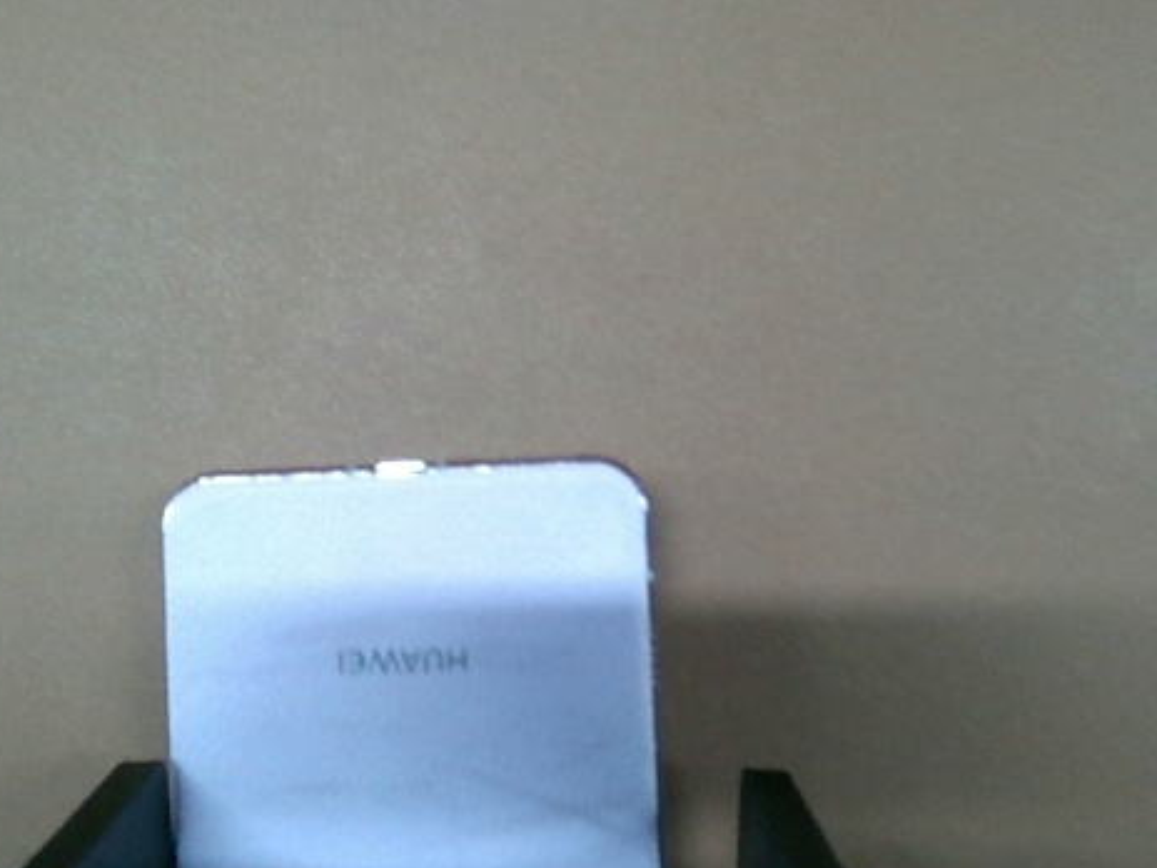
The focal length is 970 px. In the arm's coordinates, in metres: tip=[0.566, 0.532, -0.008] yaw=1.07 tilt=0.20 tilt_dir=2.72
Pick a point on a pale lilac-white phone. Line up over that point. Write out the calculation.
Pale lilac-white phone: at (415, 737)
Spot straight below the gripper: (463, 791)
Offset right in the picture: about -0.006 m
Offset up in the picture: about 0.014 m
Picture right, in the arm's axes = (cos(yaw), sin(yaw)) = (cos(1.07), sin(1.07)) = (0.480, 0.877)
Picture up, in the arm's axes = (-sin(yaw), cos(yaw)) = (-0.877, 0.480)
Move = offset right * picture right + offset up * picture up = -0.006 * (0.480, 0.877) + 0.014 * (-0.877, 0.480) = (-0.015, 0.001) m
Goal = tip + move = (0.566, 0.532) + (-0.015, 0.001) = (0.551, 0.533) m
Length of the move = sqrt((-0.015)^2 + 0.001^2) = 0.015 m
Lined up before moving (within 0.02 m)? 0.015 < 0.02, so yes
